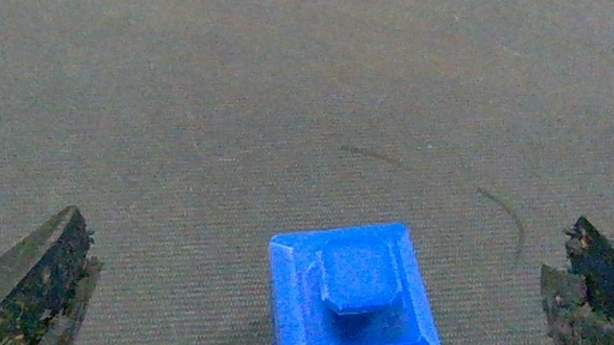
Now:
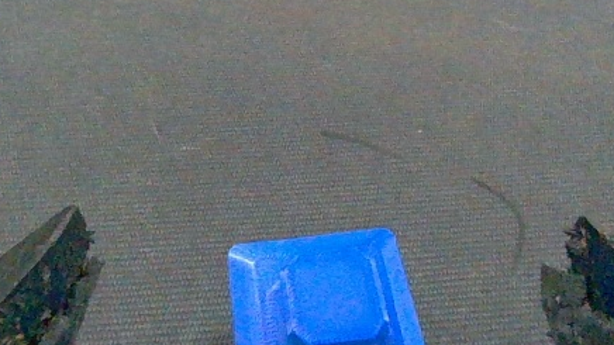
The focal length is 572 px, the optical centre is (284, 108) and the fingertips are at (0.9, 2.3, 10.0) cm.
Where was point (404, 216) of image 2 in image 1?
[416, 221]
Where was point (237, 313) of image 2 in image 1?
[277, 290]
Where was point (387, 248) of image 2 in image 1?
[402, 238]
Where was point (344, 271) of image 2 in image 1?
[367, 251]
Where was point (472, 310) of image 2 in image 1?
[476, 304]
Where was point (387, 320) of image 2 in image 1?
[401, 290]
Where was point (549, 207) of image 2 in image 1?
[548, 215]
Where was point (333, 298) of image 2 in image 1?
[358, 271]
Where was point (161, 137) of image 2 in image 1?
[200, 149]
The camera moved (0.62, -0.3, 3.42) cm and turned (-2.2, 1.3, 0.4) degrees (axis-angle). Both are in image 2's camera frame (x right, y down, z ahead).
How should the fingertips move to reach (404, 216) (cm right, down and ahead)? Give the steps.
Same point in image 1: (416, 221)
Lens distortion: small
Corrected for the turn = (416, 221) rotated by (2.2, -1.3, -0.4) degrees = (402, 197)
Parallax in y = 197 - 216 = -19 px
Pixels from centre = 197 - 108 = 89 px
Depth = (focal length × move down - pixels from centre × move ahead) / parallax = (572 × (-0.3) - 89 × 3.42) / (-19) = (-171.6 - 304.38) / (-19) = -475.98 / (-19) = 25.1 cm
Right of the camera = (x - centre x) × depth / focal length = (404 - 284) × 25.1 / 572 = 5.3 cm
Down from the camera = (y - centre y) × depth / focal length = (216 - 108) × 25.1 / 572 = 4.7 cm
Offset = (right, down, depth) - fingertips = (5.3, 4.7, 25.1) - (0.9, 2.3, 10.0) = (4.4, 2.4, 15.1) cm
Between the fingers? no
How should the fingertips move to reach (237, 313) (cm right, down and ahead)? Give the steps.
Same point in image 1: (277, 290)
Lens distortion: small
Corrected for the turn = (277, 290) rotated by (2.2, -1.3, -0.4) degrees = (265, 266)
Parallax in y = 266 - 313 = -47 px
Pixels from centre = 266 - 108 = 158 px
Depth = (focal length × move down - pixels from centre × move ahead) / parallax = (572 × (-0.3) - 158 × 3.42) / (-47) = (-171.6 - 540.36) / (-47) = -711.96 / (-47) = 15.1 cm
Right of the camera = (x - centre x) × depth / focal length = (237 - 284) × 15.1 / 572 = -1.2 cm
Down from the camera = (y - centre y) × depth / focal length = (313 - 108) × 15.1 / 572 = 5.4 cm
Offset = (right, down, depth) - fingertips = (-1.2, 5.4, 15.1) - (0.9, 2.3, 10.0) = (-2.1, 3.1, 5.1) cm
Between the fingers? no
